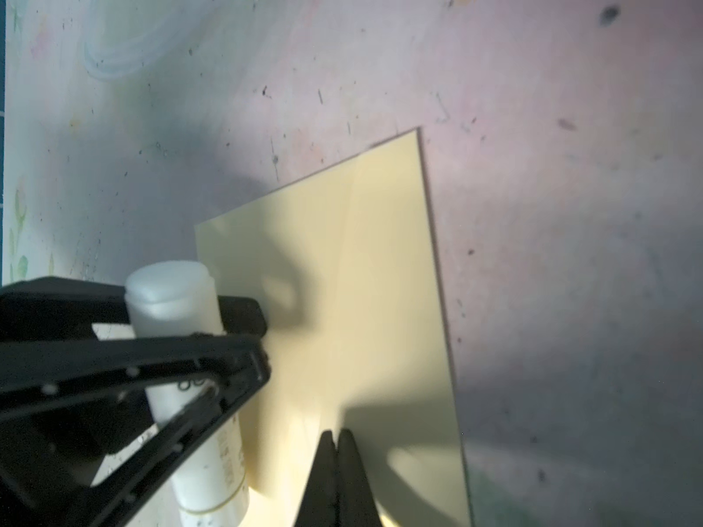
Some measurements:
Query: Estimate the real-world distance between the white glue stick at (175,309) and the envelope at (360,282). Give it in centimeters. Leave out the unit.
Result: 5.3
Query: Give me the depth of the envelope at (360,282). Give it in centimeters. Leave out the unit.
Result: 9.3
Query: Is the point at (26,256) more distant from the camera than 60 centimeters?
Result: nope
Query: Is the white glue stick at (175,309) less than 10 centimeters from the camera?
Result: yep
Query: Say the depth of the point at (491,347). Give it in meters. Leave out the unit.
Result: 0.075
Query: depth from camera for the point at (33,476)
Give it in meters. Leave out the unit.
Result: 0.066
